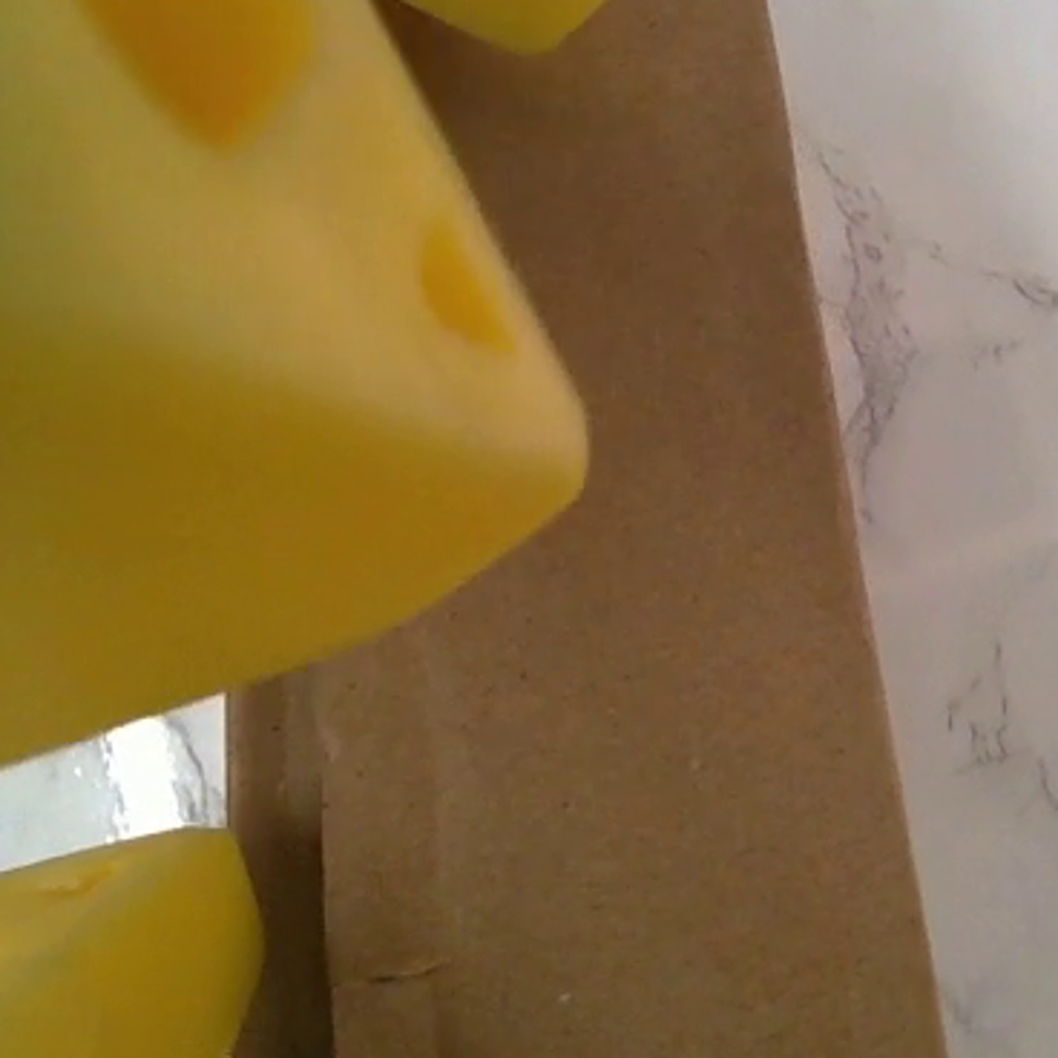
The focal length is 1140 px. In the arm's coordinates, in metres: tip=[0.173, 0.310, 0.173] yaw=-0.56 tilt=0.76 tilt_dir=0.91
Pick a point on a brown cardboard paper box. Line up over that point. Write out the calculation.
Brown cardboard paper box: at (582, 829)
Spot straight below the gripper: (682, 889)
Error right in the picture ≈ -0.008 m
Error up in the picture ≈ 0.004 m
Picture right, in the arm's axes = (cos(yaw), sin(yaw)) = (cos(-0.56), sin(-0.56)) = (0.847, -0.531)
Picture up, in the arm's axes = (-sin(yaw), cos(yaw)) = (0.531, 0.847)
Move = error right × picture right + error up × picture up = -0.008 × (0.847, -0.531) + 0.004 × (0.531, 0.847) = (-0.005, 0.008) m
New position = tip + move = (0.173, 0.310) + (-0.005, 0.008) = (0.168, 0.318) m
Distance to move = √((-0.005)² + 0.008²) = 0.009 m
Lined up to begin with (within 0.02 m)? 0.009 < 0.02, so yes
